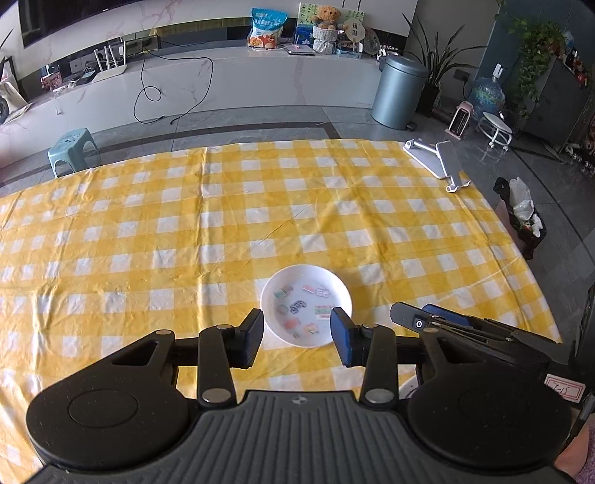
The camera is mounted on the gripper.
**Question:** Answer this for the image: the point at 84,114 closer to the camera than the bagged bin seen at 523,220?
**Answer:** no

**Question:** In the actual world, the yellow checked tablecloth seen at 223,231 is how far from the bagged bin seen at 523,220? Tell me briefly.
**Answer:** approx 99.4 cm

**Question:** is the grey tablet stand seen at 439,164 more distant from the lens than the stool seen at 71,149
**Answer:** no

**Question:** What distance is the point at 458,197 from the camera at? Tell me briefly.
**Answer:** It's about 46.1 cm away.

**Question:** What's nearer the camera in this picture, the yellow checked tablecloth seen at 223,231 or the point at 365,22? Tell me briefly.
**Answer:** Closer: the yellow checked tablecloth seen at 223,231

